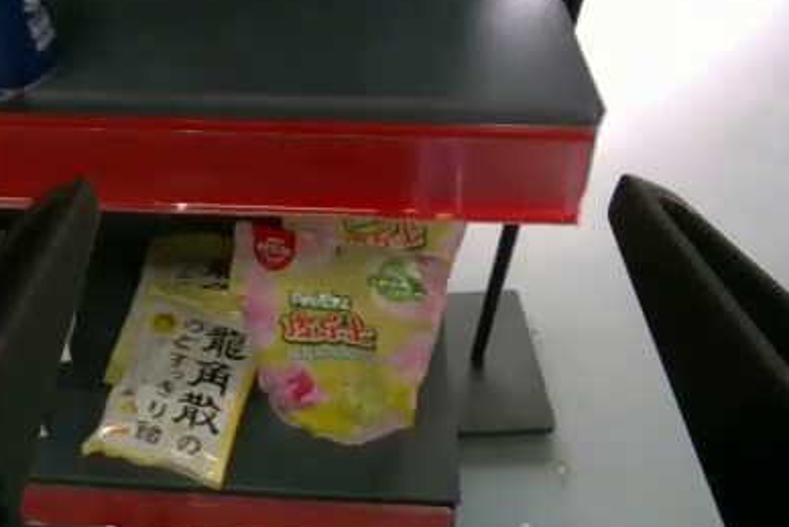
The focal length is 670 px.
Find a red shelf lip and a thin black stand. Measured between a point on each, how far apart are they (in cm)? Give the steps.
Red shelf lip: at (484, 171), depth ≈ 25.8 cm
Thin black stand: at (507, 407), depth ≈ 107.1 cm
Gap across the image ≈ 41.4 cm
Depth gap = 107.1 − 25.8 = 81.3 cm
Straight-line distance = √(gap across the image² + depth gap²) = √(41.4² + 81.3²) = 91.2 cm
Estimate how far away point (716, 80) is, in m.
1.551
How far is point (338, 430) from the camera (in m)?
0.582
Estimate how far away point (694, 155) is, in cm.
140.7
